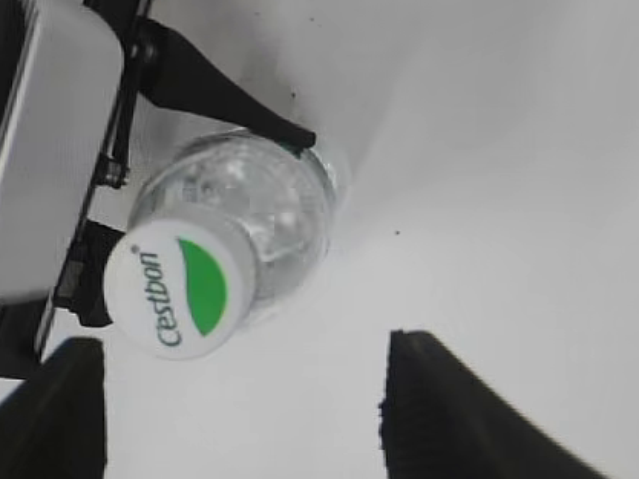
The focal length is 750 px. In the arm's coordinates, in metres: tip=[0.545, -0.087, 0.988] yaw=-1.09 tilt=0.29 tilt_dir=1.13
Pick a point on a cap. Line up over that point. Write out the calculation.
Cap: pixel (180, 288)
Where the gripper would land: (307, 242)
Gap right in the image ≈ -0.020 m
Gap up in the image ≈ 0.007 m (as if seen from straight overhead; perspective puts the point's pixel below the landing spot)
Image right, in the arm's axes = (cos(yaw), sin(yaw)) = (cos(-1.09), sin(-1.09)) = (0.462, -0.887)
Image up, in the arm's axes = (-sin(yaw), cos(yaw)) = (0.887, 0.462)
Move = gap right × image right + gap up × image up = -0.020 × (0.462, -0.887) + 0.007 × (0.887, 0.462) = (-0.003, 0.021) m
New position = tip + move = (0.545, -0.087) + (-0.003, 0.021) = (0.542, -0.066) m
Length of the move = √((-0.003)² + 0.021²) = 0.021 m
Lined up before moving (within 0.02 m)? 0.021 ≥ 0.02, so no
